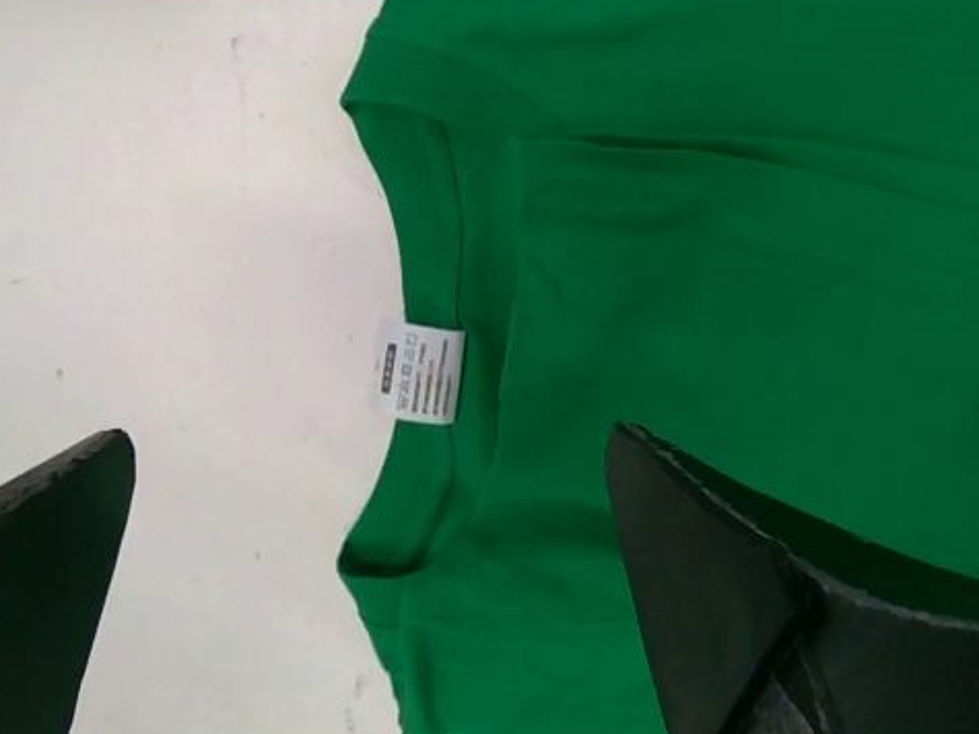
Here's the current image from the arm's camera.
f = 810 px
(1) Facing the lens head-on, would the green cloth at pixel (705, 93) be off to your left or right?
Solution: left
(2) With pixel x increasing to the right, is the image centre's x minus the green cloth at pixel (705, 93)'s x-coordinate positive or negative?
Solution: negative
